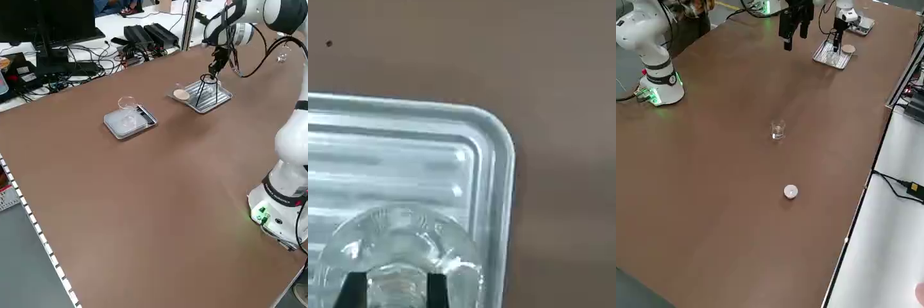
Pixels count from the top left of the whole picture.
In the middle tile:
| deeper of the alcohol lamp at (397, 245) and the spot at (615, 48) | spot at (615, 48) |
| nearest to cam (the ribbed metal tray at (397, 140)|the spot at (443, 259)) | spot at (443, 259) |
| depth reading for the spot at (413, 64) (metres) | 0.228 |
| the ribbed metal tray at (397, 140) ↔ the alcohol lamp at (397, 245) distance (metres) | 0.060 |
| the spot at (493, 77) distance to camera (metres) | 0.234 |
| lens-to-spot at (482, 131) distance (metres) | 0.229 |
